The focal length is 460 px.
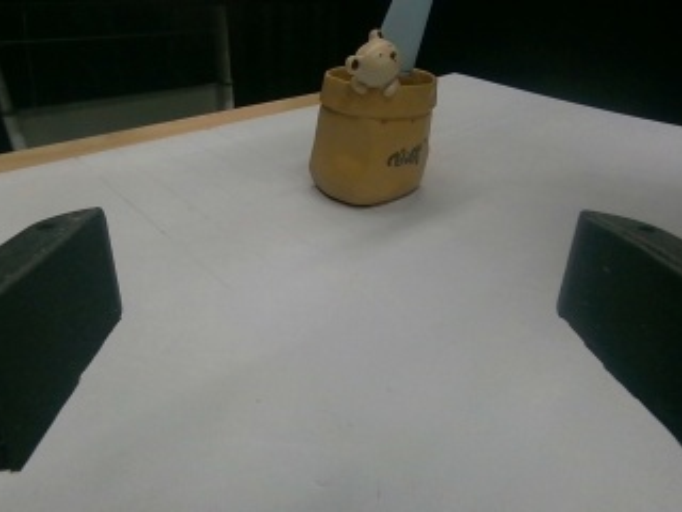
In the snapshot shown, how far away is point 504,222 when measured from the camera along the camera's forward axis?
31.1 centimetres

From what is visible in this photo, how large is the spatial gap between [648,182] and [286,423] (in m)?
0.36

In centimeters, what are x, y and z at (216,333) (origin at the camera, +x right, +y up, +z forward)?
(-5.6, -3.5, 20.4)

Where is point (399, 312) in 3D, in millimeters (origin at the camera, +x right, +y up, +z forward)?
(28, -27, 226)

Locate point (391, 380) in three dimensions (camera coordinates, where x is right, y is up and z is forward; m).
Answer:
(0.020, -0.051, 0.189)

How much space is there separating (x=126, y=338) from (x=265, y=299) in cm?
6.5

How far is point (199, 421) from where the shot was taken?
0.543 feet

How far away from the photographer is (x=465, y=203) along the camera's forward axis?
329 millimetres

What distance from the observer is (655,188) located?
1.220 ft

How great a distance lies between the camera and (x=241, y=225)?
11.25 inches

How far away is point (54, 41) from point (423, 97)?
5.096 ft

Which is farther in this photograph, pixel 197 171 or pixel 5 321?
pixel 197 171

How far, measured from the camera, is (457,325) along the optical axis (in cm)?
22.1

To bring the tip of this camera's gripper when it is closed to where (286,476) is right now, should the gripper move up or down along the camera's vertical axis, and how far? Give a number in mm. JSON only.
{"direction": "down", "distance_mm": 77}

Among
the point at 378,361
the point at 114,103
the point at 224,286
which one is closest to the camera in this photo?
the point at 378,361

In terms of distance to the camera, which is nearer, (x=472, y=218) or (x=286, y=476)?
(x=286, y=476)

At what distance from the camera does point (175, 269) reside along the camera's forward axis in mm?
243

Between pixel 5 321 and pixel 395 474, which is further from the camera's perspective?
pixel 395 474

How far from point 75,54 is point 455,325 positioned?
1.67 metres

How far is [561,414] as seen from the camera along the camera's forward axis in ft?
0.60

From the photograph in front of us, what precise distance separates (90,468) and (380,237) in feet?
0.63

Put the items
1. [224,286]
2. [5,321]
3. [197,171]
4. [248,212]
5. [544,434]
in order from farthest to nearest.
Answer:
[197,171]
[248,212]
[224,286]
[544,434]
[5,321]

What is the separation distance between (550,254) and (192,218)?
0.22 metres

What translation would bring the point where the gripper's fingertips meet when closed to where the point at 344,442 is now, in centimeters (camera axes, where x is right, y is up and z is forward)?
(0.2, -7.0, 5.6)

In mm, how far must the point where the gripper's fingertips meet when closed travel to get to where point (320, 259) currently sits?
152

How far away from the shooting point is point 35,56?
1.37 metres

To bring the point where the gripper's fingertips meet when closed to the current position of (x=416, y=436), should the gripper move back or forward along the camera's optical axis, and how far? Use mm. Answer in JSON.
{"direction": "forward", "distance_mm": 60}
